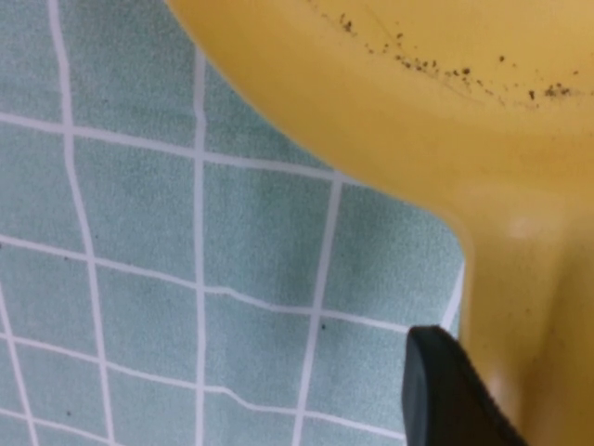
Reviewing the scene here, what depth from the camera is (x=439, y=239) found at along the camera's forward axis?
0.171 meters

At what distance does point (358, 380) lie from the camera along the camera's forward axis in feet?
0.685

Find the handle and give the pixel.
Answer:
(530,296)

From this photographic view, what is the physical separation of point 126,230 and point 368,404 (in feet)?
0.363

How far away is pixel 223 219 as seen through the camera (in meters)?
0.187

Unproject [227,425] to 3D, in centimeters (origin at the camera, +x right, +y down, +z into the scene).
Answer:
(-2.8, 8.2, 23.9)

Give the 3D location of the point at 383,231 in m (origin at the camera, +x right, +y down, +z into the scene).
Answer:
(0.028, 0.000, 0.175)

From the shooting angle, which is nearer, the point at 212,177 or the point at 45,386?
the point at 212,177

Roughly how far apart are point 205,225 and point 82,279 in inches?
2.40

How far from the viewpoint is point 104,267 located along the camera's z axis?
8.29 inches

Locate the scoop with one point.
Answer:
[418,56]

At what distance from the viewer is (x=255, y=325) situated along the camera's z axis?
20.7 cm

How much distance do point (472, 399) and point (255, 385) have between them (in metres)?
0.147

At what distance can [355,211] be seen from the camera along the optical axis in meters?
0.174

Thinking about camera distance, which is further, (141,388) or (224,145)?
(141,388)

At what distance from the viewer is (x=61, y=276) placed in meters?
0.218

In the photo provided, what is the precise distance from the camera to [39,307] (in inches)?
9.03

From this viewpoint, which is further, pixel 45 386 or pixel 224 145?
pixel 45 386

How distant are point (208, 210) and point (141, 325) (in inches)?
2.52
